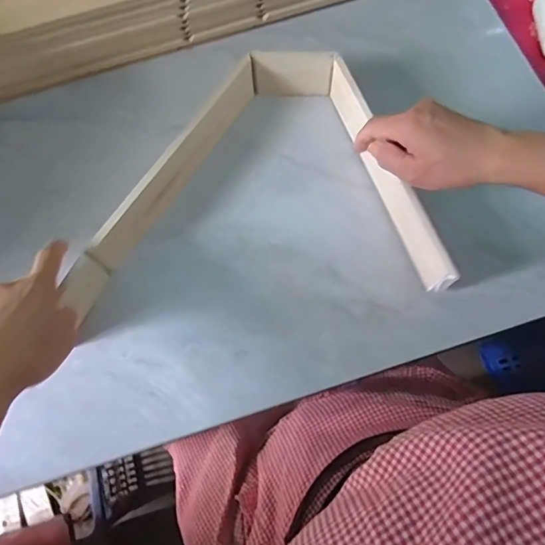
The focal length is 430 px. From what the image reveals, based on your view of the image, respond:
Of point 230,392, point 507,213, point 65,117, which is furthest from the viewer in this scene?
point 65,117

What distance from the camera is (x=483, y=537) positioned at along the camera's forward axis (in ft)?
0.556

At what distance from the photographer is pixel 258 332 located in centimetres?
43.5

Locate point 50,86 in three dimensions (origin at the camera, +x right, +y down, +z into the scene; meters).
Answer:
(-0.272, -0.229, 0.528)

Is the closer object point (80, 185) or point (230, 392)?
point (230, 392)

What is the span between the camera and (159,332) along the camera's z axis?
0.435 metres

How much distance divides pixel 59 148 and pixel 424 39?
47.4 centimetres

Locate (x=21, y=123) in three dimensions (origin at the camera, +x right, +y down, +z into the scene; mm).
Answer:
(-298, -177, 510)

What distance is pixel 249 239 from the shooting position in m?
0.463

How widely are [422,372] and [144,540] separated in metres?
0.892

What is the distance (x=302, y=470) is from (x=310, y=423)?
50mm

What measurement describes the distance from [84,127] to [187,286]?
240mm

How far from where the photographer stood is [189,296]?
44.8 centimetres

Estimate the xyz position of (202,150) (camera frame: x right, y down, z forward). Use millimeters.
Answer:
(-80, -138, 488)

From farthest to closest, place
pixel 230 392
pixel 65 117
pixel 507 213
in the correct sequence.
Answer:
pixel 65 117, pixel 507 213, pixel 230 392

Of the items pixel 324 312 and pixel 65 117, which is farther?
pixel 65 117

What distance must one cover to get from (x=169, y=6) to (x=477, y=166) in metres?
0.389

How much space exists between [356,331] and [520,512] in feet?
0.862

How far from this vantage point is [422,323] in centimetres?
44.0

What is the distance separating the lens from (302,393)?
416 mm

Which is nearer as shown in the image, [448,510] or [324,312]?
[448,510]

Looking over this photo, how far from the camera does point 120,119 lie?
52.3 cm

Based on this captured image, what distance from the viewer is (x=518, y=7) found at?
24.16 inches
